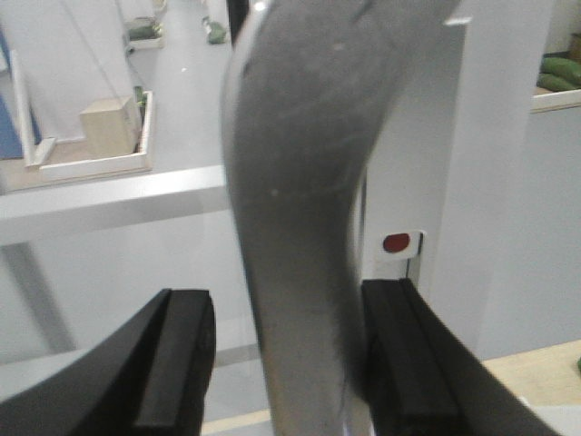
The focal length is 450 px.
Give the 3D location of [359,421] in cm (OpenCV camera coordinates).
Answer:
(1.9, 5.2, 10.4)

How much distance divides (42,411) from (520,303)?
154.4 cm

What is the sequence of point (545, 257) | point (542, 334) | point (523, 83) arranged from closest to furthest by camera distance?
point (523, 83) < point (542, 334) < point (545, 257)

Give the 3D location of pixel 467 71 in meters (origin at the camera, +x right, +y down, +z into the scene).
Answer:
(0.094, -0.062, 0.226)

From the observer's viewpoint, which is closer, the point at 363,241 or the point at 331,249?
the point at 331,249

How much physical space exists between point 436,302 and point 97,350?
23.2cm

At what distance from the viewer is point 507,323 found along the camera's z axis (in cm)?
130.5

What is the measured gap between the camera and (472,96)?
0.231 metres

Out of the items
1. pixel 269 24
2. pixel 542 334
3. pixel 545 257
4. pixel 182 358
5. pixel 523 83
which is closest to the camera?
pixel 269 24

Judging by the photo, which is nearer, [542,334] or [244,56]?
[244,56]

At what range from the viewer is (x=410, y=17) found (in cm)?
6.6

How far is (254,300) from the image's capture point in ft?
0.289

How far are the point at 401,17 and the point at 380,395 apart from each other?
0.069 metres

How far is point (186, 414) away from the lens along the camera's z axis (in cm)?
8.3

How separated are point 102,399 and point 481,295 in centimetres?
25.7

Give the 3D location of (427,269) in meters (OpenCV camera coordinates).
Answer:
(0.088, 0.043, 0.267)

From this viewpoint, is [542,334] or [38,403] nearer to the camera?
[38,403]

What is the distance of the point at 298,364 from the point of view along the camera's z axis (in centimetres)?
9.5

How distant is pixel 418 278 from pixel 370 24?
0.229 meters

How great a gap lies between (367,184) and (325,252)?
0.584ft

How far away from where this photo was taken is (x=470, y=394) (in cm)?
7.2

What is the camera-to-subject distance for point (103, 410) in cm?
6.9

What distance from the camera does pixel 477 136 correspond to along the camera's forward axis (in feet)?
0.783
